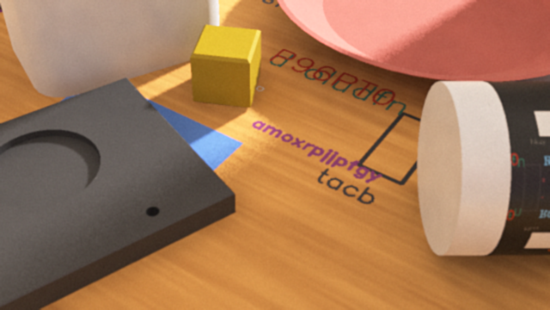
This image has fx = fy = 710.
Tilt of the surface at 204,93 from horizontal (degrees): 90 deg
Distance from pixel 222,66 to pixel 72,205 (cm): 8.9 centimeters
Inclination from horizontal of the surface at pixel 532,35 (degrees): 0 deg
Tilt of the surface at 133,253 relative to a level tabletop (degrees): 90 deg
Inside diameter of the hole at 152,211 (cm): 0.5 centimeters
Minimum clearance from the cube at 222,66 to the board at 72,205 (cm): 2.1 centimeters
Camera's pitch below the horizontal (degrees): 42 deg
